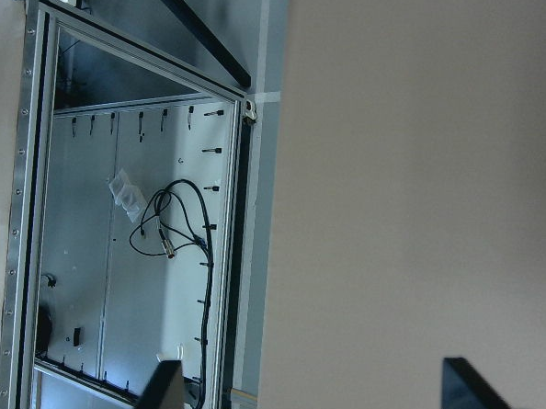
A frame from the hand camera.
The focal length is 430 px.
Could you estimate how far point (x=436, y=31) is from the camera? approximately 448 mm
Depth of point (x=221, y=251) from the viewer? approximately 1093 mm
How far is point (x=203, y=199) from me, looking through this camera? approximately 1133 mm
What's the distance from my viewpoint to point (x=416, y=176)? approximately 434 mm
